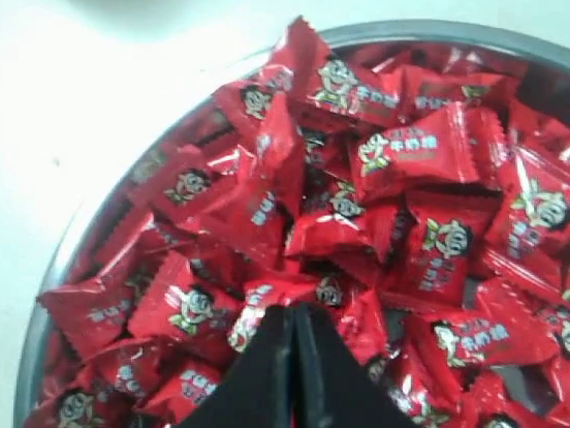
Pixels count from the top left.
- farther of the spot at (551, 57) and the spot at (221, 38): the spot at (221, 38)
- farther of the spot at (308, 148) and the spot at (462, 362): the spot at (308, 148)
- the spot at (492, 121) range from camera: 17.2 centimetres
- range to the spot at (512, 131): 16.1 centimetres
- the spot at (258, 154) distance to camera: 16.9 centimetres
